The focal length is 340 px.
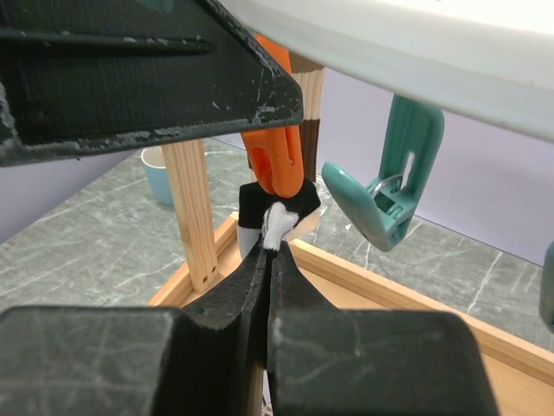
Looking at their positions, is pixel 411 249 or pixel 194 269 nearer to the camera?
pixel 194 269

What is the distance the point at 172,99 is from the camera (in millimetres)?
92

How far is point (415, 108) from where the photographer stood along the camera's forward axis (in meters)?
0.08

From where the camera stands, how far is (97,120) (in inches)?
3.19

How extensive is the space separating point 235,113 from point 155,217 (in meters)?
0.58

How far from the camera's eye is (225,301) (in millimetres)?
82

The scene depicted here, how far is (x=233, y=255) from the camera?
0.58 m

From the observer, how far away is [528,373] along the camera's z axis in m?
0.46

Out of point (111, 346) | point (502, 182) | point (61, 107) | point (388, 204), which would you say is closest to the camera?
point (111, 346)

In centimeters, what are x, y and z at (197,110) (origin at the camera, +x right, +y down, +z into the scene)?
(-2.4, -2.7, 9.6)

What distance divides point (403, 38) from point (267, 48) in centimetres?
6.2

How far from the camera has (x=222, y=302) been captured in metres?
0.08

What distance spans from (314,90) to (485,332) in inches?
16.13

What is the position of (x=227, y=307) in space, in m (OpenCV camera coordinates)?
(-0.013, 0.023, 0.078)

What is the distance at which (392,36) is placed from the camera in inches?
2.50

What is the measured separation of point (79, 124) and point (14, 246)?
0.64m

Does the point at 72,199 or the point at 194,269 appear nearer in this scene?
the point at 194,269
